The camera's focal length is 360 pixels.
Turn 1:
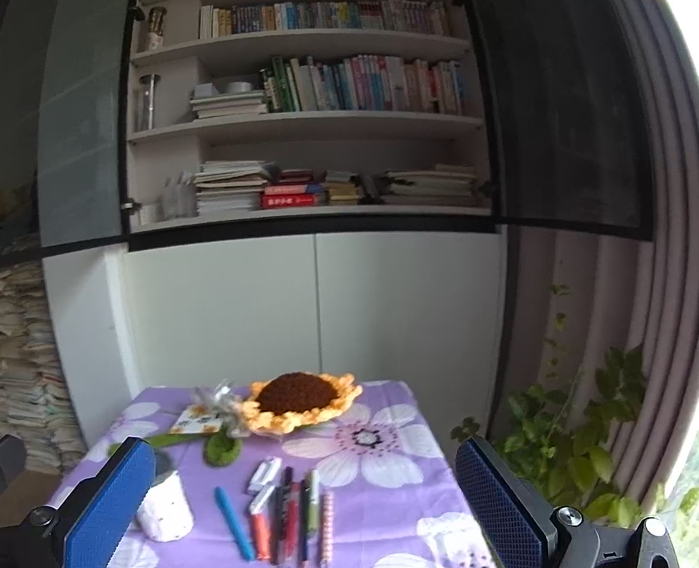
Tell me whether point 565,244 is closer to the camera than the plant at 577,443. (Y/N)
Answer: N
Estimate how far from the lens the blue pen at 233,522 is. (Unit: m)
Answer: 0.335 m
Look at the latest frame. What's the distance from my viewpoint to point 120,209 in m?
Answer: 0.800 m
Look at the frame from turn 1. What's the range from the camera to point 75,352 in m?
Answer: 0.782 m
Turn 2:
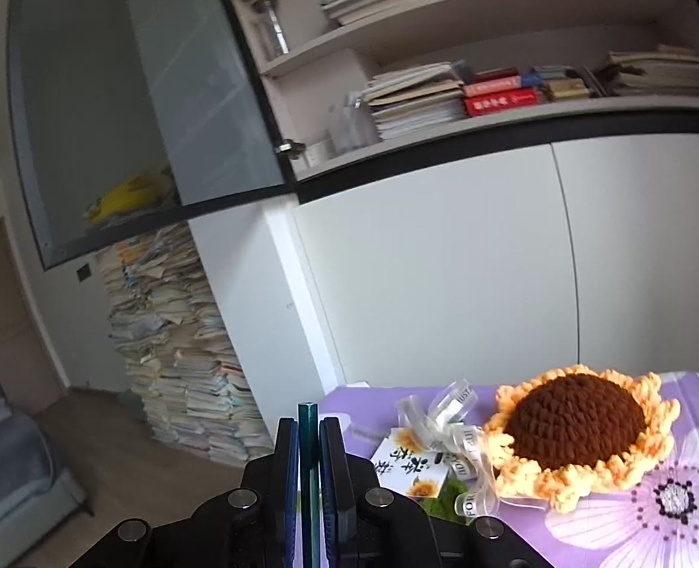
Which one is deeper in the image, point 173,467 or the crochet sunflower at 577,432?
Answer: point 173,467
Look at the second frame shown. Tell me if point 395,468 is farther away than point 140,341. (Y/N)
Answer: N
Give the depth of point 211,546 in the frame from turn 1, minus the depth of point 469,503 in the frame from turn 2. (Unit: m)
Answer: 0.079 m
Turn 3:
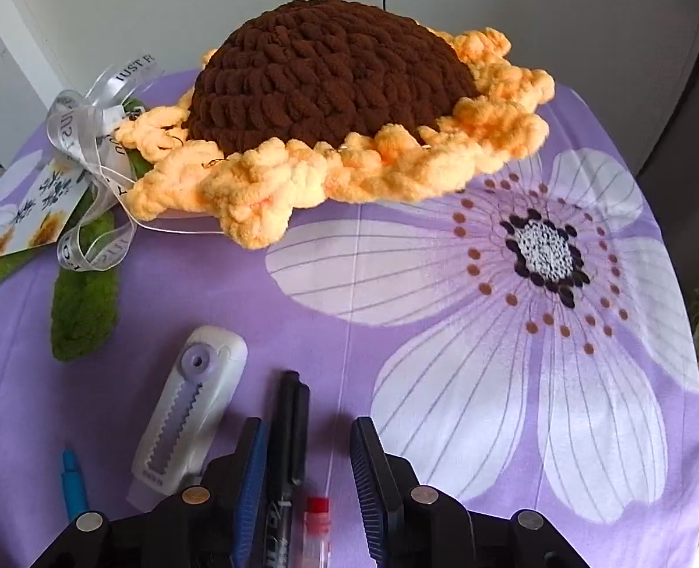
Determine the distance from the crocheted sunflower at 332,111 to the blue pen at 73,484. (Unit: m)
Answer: 0.182 m
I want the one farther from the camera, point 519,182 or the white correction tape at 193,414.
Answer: point 519,182
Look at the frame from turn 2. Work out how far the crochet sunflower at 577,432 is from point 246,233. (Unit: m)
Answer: 0.670 m
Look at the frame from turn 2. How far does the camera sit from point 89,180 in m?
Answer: 0.376 m
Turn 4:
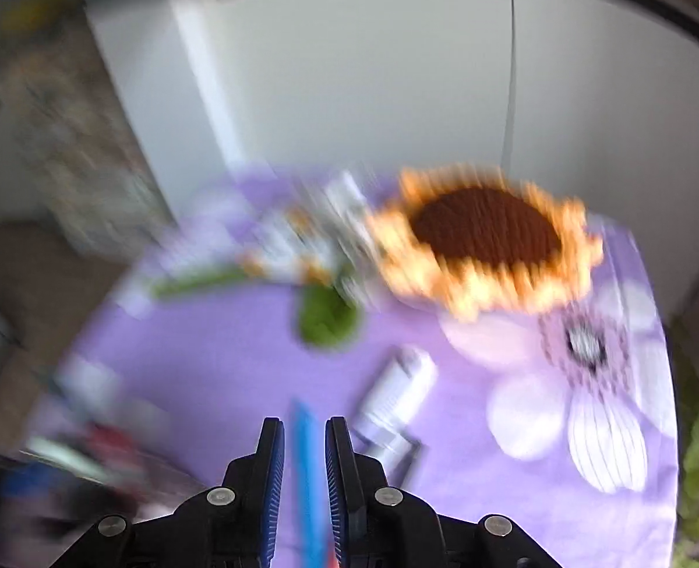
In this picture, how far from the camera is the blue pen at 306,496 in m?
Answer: 0.198 m
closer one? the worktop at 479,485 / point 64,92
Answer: the worktop at 479,485
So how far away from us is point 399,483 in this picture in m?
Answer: 0.202 m
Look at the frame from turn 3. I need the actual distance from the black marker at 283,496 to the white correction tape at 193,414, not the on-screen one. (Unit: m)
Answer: 0.043 m
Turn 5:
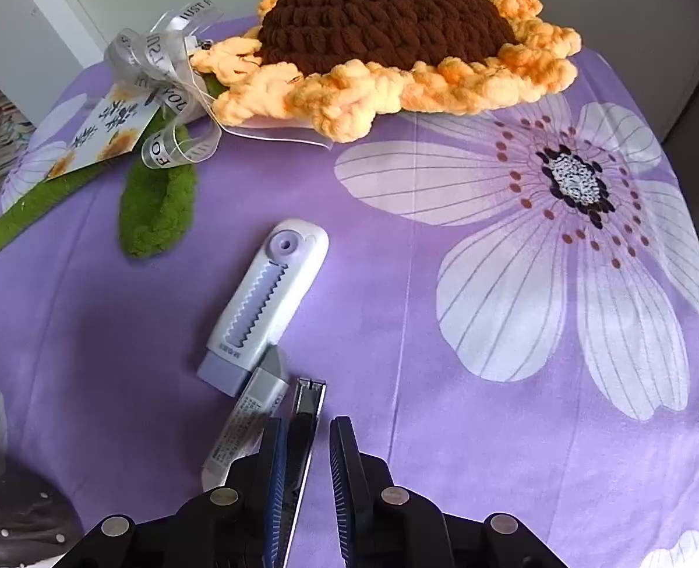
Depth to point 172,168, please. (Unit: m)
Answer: 0.140 m
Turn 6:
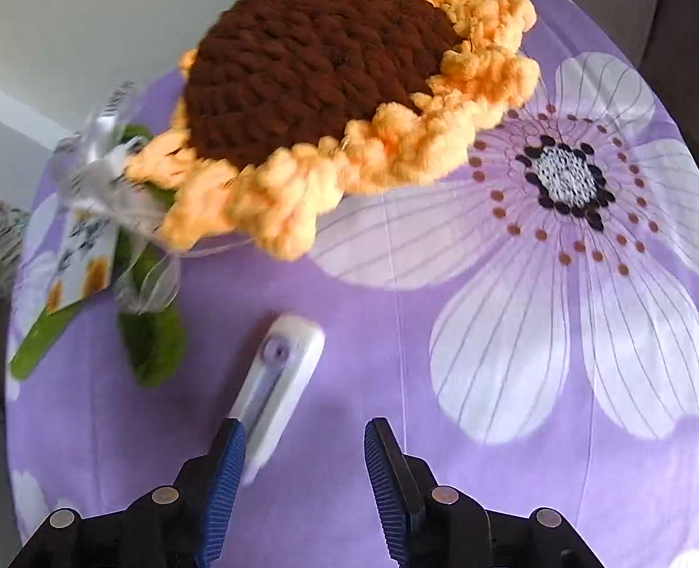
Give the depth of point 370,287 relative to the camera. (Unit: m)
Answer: 0.159 m
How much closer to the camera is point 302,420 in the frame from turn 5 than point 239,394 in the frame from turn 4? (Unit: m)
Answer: 0.136 m
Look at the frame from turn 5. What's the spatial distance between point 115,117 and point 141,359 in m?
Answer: 0.158 m
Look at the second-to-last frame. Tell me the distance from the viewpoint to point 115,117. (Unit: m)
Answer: 0.177 m
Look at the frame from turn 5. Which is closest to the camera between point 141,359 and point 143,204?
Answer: point 141,359
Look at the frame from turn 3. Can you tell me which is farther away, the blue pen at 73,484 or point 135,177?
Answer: point 135,177
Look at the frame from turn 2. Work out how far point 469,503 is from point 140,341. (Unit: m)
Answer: 1.370 m
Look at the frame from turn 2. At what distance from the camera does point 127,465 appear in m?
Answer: 1.310 m
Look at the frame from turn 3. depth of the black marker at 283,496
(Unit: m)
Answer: 0.105 m
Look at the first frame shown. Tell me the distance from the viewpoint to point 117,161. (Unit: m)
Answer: 0.774 m
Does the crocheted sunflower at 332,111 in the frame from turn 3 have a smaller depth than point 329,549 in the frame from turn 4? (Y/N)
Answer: Y
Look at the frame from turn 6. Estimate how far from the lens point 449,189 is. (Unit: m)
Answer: 0.163 m
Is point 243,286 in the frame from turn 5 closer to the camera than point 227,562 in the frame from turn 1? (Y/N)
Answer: Y
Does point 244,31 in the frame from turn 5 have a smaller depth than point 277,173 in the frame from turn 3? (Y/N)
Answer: N
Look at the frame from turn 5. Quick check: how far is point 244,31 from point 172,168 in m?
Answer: 0.214 m
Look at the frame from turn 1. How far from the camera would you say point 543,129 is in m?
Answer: 0.711 m
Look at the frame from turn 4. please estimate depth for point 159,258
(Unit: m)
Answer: 0.390 m
